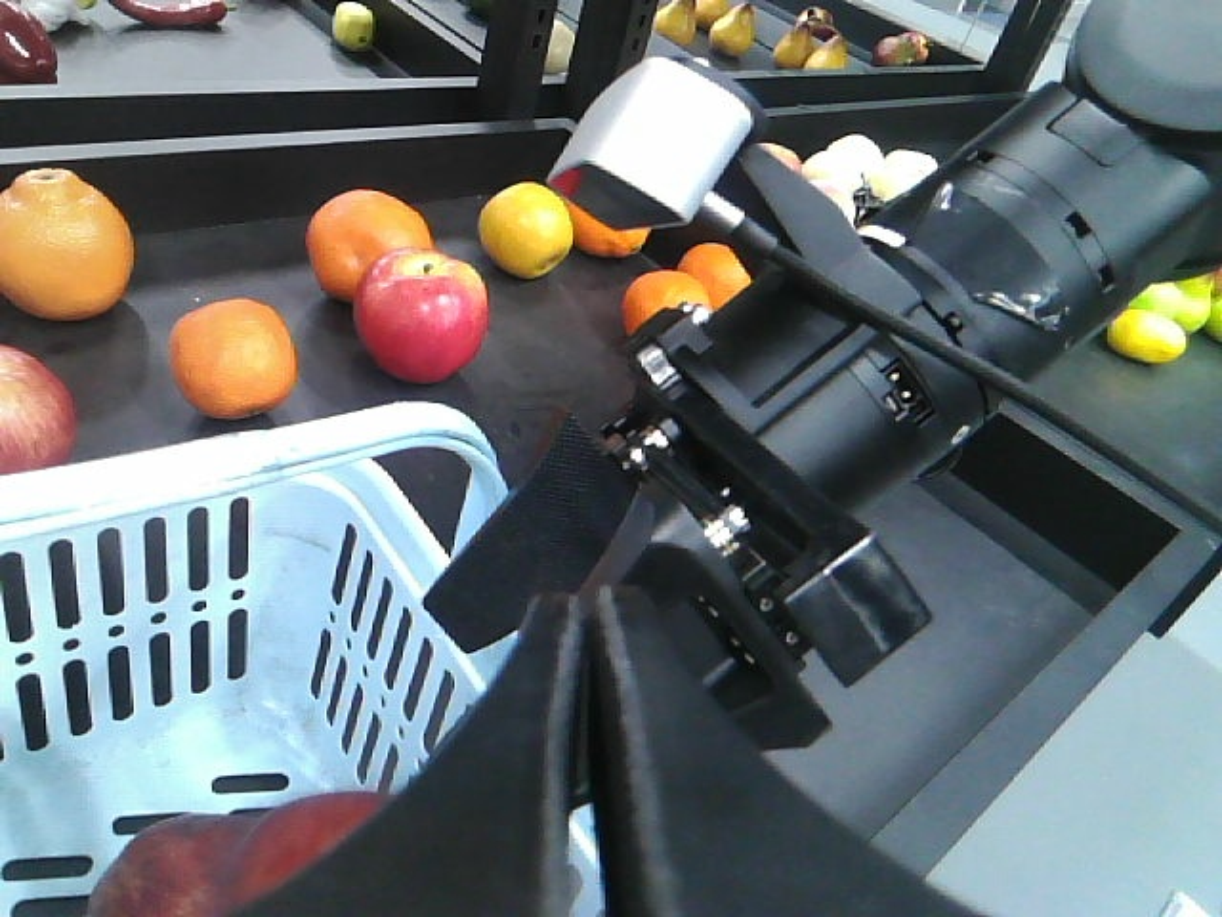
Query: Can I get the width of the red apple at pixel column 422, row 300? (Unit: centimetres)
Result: 9.0 centimetres
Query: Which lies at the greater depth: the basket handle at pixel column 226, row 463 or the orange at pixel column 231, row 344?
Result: The orange
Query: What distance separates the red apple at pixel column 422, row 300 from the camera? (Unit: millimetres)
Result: 640 millimetres
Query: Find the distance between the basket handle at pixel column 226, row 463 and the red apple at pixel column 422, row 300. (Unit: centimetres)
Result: 40.9 centimetres
